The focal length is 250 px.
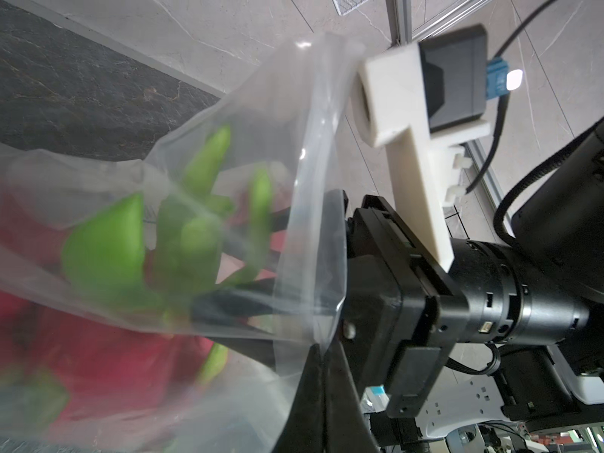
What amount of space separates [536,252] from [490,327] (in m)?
0.04

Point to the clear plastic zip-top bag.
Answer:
(308, 157)

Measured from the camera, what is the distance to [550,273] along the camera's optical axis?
11.8 centimetres

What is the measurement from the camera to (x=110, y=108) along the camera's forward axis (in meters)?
0.34

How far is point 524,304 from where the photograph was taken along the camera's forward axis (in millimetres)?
120

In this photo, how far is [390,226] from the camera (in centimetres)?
12.6

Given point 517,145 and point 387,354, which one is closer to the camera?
point 387,354

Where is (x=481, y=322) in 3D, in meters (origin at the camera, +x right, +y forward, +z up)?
(0.091, 0.121, -0.045)

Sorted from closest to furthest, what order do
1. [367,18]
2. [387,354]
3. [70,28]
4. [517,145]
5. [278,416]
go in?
[387,354] < [278,416] < [70,28] < [367,18] < [517,145]

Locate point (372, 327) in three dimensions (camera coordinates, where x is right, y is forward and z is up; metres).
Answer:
(0.027, 0.095, -0.036)

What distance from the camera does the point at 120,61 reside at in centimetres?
37.6

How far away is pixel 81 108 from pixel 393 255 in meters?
0.38

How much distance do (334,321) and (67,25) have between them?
467mm

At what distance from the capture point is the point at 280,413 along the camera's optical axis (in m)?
0.28

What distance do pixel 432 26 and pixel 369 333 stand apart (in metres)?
0.84

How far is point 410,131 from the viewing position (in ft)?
0.30

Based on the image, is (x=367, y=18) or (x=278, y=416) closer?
(x=278, y=416)

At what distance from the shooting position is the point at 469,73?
8.3 centimetres
